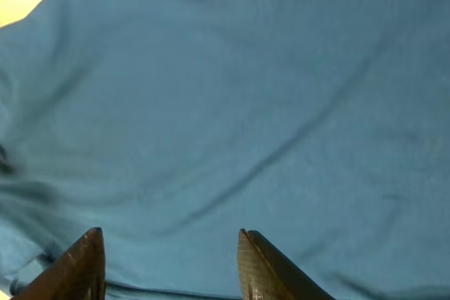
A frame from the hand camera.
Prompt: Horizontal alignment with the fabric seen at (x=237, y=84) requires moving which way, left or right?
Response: Right.

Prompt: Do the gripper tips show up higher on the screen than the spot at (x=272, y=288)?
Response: Yes.

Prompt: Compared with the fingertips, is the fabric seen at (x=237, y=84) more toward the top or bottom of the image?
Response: Top.

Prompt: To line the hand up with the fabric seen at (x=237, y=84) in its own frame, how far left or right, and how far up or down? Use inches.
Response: Right 2.4 inches / down 1.5 inches.

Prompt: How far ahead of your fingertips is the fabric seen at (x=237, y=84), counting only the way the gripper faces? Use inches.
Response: 10.4 inches.

